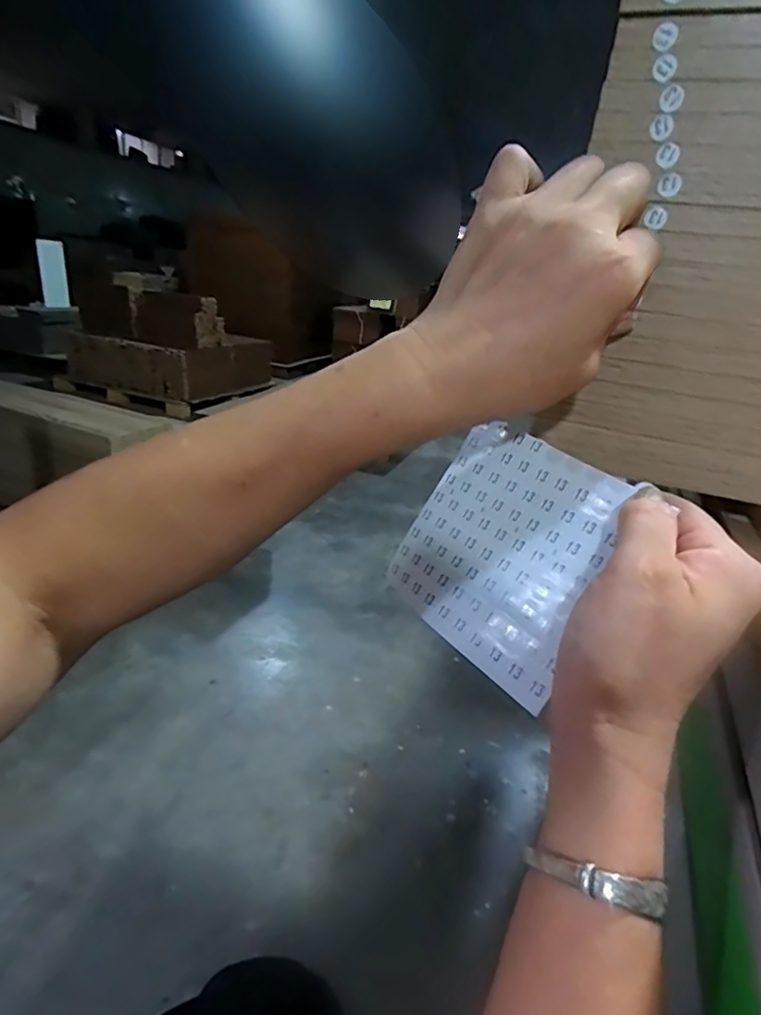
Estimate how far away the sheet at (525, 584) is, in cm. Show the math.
Endpoints: (553, 447), (460, 655)
Actual size ≈ 11.3 cm
Apparent size = √((553 - 460)² + (655 - 447)²) = 228 px
Focal length ≈ 560 px
Depth = focal length · actual size / apparent size = 560 · 11.3 / 228 = 27.8 cm
